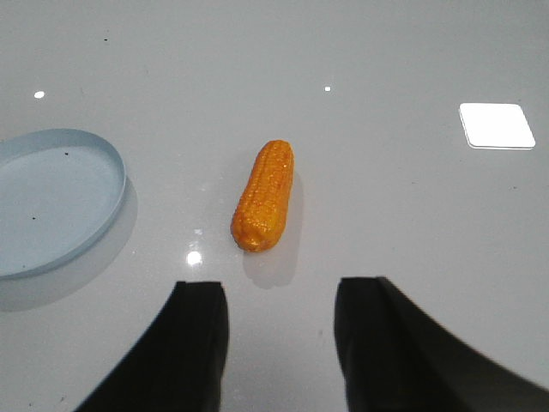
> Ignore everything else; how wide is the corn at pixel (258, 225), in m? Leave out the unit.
0.042
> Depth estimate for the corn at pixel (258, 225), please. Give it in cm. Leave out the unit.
36.0
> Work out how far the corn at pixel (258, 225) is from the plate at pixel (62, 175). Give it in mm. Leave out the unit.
239
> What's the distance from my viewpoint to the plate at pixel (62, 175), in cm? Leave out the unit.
45.6
